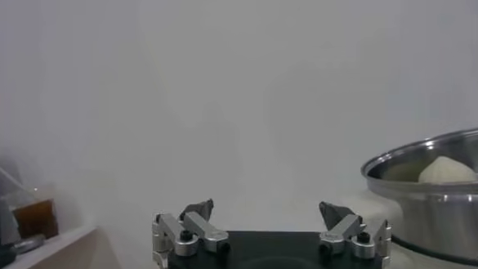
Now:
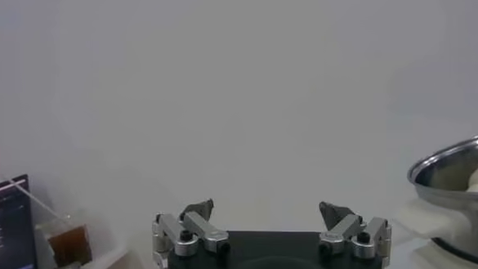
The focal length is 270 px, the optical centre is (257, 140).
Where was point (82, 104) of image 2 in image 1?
[58, 78]
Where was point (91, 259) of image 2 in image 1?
[57, 233]
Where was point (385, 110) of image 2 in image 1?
[355, 108]
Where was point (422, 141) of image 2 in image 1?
[387, 141]
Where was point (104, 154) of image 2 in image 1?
[77, 130]
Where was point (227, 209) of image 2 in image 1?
[197, 193]
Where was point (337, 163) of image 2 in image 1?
[306, 156]
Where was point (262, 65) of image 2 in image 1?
[241, 55]
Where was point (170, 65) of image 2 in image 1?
[150, 47]
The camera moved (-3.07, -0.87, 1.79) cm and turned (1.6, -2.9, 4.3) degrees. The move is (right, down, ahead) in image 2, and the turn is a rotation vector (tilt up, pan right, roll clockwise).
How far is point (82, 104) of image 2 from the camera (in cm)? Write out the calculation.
Match in image 1: (58, 78)
Lens distortion: small
With the camera's turn undone = (58, 78) rotated by (-1.6, 2.9, -4.3) degrees = (76, 102)
Disparity in x = 76 - 82 = -6 px, too small to triangulate
Estimated depth ≈ 66.0 cm
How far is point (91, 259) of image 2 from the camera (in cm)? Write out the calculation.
Match in image 1: (57, 233)
Lens distortion: small
With the camera's turn undone = (57, 233) rotated by (-1.6, 2.9, -4.3) degrees = (83, 252)
Disparity in x = 83 - 91 = -8 px, too small to triangulate
Estimated depth ≈ 62.7 cm
